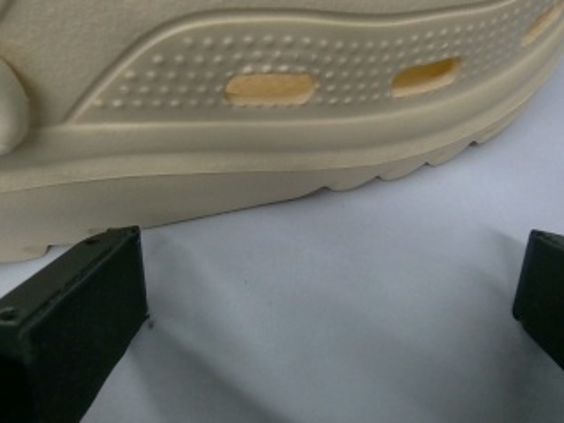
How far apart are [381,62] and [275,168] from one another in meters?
0.04

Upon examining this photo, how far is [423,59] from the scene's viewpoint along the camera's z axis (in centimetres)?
8.6

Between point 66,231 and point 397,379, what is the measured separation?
0.316 feet

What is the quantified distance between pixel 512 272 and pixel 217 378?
3.41 inches

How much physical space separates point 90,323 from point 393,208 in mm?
86

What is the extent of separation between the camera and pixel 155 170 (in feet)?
0.31

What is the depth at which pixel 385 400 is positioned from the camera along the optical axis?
94mm

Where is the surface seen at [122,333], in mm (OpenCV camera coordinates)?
(-33, 25, 79)

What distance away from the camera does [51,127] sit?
77 mm

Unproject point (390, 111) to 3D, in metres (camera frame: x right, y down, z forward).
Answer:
(0.027, -0.025, 0.096)

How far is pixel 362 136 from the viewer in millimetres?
98

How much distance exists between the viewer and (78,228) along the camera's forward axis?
0.10 metres

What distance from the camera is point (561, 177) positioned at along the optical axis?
0.12 m

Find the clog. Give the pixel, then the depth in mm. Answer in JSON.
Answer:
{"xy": [226, 133], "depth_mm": 89}

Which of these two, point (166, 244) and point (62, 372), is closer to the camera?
point (62, 372)

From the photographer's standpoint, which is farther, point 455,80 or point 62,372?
point 455,80

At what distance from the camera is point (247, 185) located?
108 mm

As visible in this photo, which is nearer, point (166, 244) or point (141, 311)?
point (141, 311)
